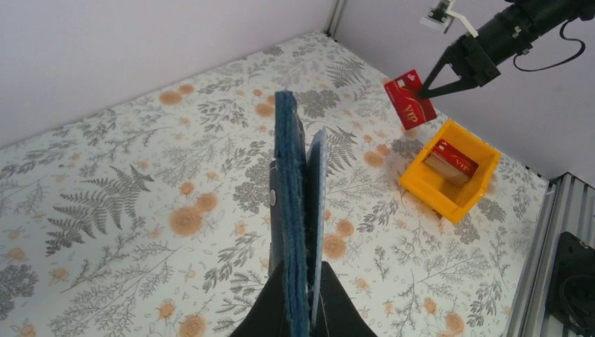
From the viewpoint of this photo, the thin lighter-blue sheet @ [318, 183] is 0.071 m away.
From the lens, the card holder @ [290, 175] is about 0.069 m away.
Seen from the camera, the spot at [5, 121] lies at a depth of 0.421 m.
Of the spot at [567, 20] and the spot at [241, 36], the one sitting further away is the spot at [241, 36].
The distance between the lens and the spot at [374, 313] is 0.414 m.
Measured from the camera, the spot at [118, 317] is 0.344 m away.
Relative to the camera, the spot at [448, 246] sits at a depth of 0.513 m.
